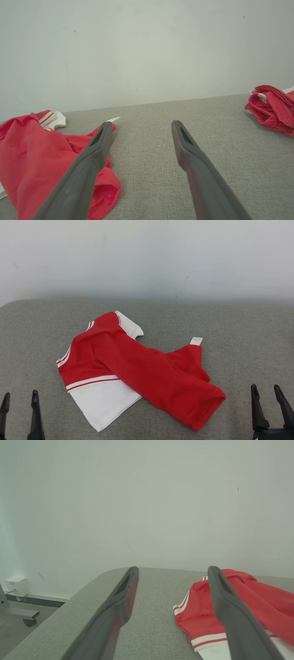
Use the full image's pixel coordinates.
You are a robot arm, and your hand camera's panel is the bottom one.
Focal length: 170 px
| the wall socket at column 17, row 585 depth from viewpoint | 80.2 centimetres. |
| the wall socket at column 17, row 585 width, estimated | 10.1 centimetres. |
